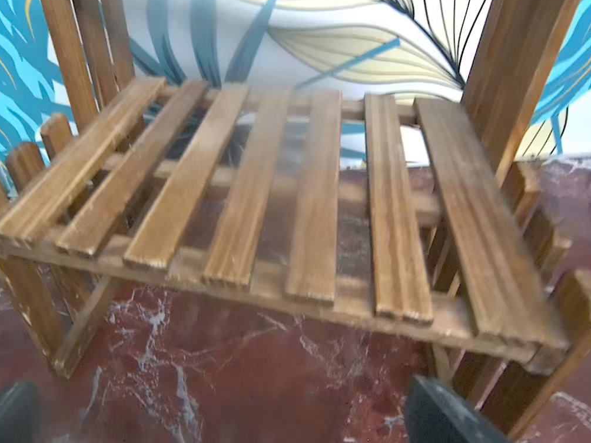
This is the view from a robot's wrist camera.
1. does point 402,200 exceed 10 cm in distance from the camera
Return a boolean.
true
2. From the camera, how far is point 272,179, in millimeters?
Approximately 252 mm.
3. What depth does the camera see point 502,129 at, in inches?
It's 10.7 in away.
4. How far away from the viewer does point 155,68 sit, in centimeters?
42.5 cm, roughly.
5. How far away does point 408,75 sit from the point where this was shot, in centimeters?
Looks like 50.3 cm.
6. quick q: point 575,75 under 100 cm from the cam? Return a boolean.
true
